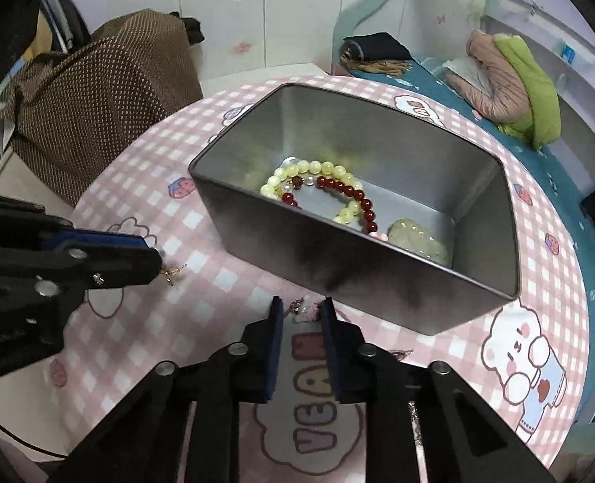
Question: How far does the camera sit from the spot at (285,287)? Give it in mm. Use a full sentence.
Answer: Measured from the camera, the spot at (285,287) is 134 mm away.

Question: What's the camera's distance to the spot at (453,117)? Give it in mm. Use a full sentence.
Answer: The distance from the camera to the spot at (453,117) is 240 mm.

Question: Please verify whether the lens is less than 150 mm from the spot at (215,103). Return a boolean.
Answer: False

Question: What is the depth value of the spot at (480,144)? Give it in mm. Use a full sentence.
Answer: From the viewpoint of this photo, the spot at (480,144) is 214 mm away.

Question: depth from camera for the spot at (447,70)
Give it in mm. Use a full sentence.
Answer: Seen from the camera, the spot at (447,70) lies at a depth of 885 mm.

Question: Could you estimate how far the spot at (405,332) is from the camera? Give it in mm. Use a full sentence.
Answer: Measured from the camera, the spot at (405,332) is 119 mm away.

